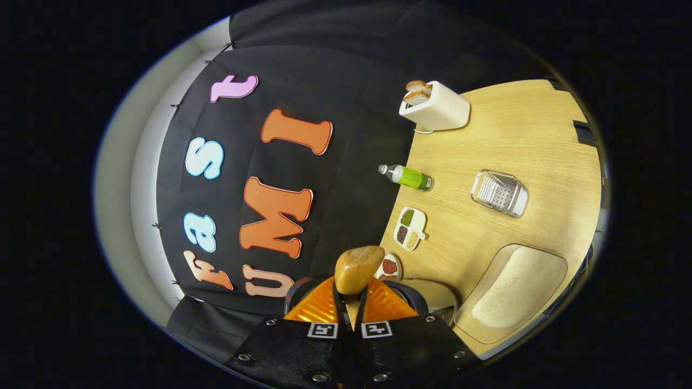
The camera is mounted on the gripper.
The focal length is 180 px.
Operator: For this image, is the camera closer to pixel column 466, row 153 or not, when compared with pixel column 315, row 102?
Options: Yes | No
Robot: Yes
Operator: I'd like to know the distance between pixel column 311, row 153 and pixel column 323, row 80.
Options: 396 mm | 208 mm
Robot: 396 mm
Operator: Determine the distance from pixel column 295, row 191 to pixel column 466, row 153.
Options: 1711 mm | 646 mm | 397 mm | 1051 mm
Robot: 646 mm
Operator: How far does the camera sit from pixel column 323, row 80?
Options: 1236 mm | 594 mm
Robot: 594 mm
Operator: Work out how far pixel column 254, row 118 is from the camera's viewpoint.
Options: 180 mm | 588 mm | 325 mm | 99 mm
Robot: 588 mm
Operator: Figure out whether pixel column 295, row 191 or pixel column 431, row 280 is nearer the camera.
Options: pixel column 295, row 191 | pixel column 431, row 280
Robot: pixel column 431, row 280
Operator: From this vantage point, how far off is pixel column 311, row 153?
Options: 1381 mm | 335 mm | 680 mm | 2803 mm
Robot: 680 mm
